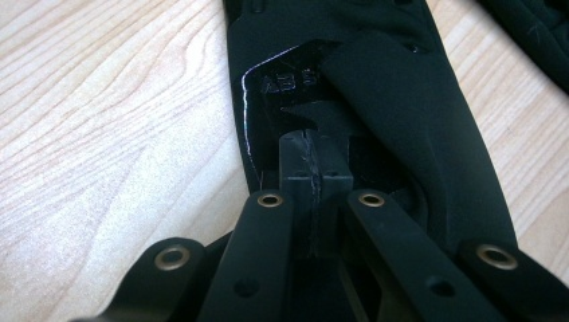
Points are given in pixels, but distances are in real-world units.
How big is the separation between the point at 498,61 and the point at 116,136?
7.01 inches

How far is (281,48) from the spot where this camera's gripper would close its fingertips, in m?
0.048

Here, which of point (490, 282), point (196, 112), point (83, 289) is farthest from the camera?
point (196, 112)

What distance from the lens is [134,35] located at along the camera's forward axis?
0.410 feet

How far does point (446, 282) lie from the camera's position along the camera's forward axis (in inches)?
1.97

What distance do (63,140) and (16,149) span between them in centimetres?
1.6

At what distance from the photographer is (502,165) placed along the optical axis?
126 mm

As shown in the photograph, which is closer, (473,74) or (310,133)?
(310,133)

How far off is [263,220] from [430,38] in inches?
4.70

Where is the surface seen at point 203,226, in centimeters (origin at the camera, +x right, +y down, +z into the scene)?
(-3.0, 2.4, 10.6)

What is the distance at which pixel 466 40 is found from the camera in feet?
0.472

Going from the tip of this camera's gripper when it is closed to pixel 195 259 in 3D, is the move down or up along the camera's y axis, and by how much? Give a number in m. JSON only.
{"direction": "down", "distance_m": 0.018}

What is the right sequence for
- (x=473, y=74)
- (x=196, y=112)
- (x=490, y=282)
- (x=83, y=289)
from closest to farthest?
(x=490, y=282) → (x=83, y=289) → (x=196, y=112) → (x=473, y=74)

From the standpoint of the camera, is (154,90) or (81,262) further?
(154,90)

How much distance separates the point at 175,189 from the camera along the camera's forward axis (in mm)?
109

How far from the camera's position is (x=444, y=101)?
116 mm

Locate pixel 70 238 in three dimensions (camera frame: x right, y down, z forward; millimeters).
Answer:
(-74, 27, 100)

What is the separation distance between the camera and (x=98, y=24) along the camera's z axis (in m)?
0.125

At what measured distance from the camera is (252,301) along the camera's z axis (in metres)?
0.047

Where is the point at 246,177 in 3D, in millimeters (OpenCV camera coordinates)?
(-14, 6, 110)

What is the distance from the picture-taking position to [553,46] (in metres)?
0.137

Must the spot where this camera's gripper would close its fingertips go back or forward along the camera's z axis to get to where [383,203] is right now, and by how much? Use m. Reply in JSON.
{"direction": "back", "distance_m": 0.037}

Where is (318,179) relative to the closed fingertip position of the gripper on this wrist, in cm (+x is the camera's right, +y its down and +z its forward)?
(0.0, 0.3, -2.8)

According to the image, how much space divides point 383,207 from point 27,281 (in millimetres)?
115

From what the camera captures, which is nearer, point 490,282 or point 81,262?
point 490,282
